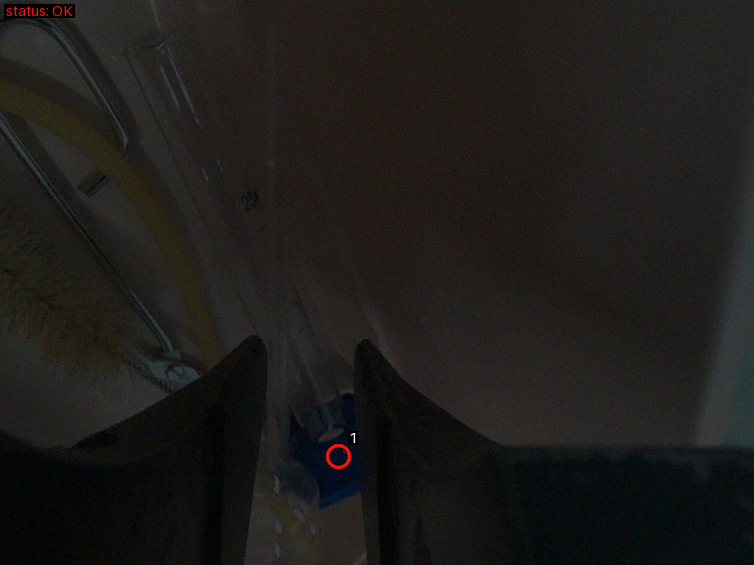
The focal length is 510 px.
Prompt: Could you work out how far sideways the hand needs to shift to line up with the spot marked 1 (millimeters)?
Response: right: 9 mm

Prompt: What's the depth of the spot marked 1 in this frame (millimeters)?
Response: 205 mm

